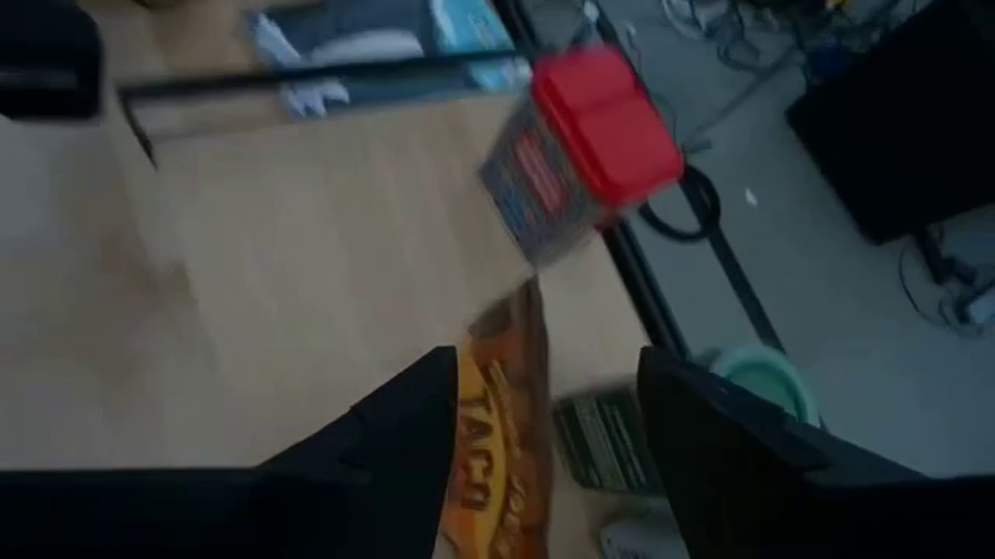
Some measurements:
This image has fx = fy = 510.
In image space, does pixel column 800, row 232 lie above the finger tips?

Yep.

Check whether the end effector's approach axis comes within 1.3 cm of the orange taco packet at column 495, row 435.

Nope.

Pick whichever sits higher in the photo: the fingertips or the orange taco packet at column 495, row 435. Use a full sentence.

The fingertips are higher in the photo.

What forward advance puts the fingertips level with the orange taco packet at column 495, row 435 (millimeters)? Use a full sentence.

The gripper's remaining advance to be level with the orange taco packet at column 495, row 435 is 12 mm.

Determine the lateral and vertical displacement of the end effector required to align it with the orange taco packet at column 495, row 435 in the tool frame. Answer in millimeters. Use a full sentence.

Aligning the claw with the orange taco packet at column 495, row 435 in the end effector's frame takes 12 mm to the left and 27 mm down.

